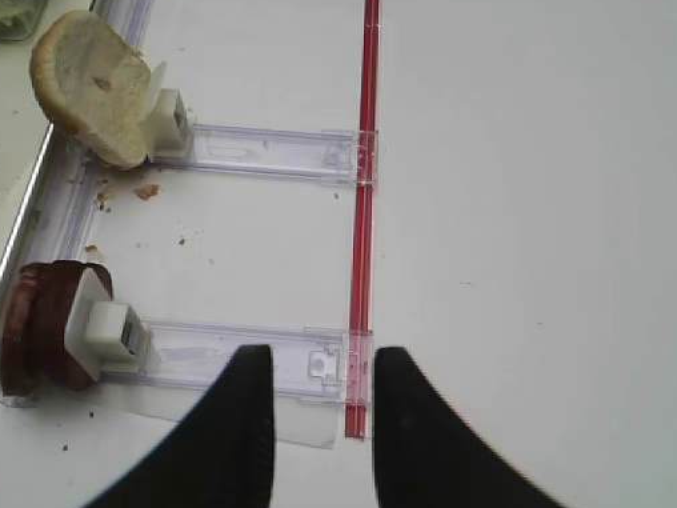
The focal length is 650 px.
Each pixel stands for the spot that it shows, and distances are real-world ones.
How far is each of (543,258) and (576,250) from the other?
2.1cm

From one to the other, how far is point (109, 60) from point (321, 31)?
154 millimetres

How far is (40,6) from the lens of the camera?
0.44 m

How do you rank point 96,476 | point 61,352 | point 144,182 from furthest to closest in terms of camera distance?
point 144,182 > point 96,476 > point 61,352

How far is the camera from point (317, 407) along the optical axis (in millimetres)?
333

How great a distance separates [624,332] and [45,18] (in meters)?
0.42

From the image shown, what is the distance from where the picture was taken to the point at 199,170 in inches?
15.47

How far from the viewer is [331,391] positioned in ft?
1.10

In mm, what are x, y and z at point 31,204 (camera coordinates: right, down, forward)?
(-174, -28, 366)

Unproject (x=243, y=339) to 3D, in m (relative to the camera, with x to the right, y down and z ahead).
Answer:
(-0.050, 0.045, 0.346)

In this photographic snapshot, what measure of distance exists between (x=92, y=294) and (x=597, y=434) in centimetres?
25.5

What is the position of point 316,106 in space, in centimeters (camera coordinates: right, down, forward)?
(-1.4, -9.7, 42.1)

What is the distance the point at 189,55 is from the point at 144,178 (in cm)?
10.2

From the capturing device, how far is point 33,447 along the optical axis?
31.7 centimetres

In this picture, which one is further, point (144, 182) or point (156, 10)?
point (156, 10)

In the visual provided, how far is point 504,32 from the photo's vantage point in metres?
0.46

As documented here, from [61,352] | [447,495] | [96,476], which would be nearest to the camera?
[447,495]

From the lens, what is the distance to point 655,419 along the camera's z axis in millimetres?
340

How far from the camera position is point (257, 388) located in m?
0.10

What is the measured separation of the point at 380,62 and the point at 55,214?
0.758 ft

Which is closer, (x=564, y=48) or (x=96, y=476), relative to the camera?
(x=96, y=476)

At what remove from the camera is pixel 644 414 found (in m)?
0.34

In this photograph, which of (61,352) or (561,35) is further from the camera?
(561,35)
